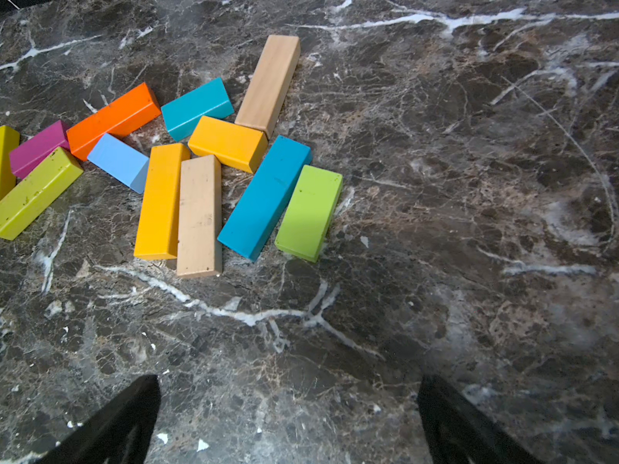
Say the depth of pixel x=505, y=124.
20.3 centimetres

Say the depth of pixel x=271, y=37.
23.6 centimetres

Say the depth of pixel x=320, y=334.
17.2 centimetres

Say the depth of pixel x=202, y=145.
20.9 centimetres

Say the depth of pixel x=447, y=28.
23.6 centimetres

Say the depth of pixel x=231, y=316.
18.1 centimetres

